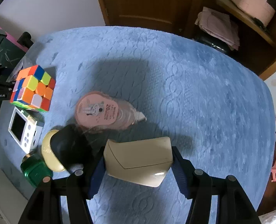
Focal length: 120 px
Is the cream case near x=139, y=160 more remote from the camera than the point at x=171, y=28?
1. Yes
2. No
2
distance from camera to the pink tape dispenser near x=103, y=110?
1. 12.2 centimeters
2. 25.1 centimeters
1
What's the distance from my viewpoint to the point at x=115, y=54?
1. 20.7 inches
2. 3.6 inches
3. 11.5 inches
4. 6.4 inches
4
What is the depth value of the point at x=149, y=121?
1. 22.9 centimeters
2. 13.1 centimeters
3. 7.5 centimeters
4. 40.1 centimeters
2
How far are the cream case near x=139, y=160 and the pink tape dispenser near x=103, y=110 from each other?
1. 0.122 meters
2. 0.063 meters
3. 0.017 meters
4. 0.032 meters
2
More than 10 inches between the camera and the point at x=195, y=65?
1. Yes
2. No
2
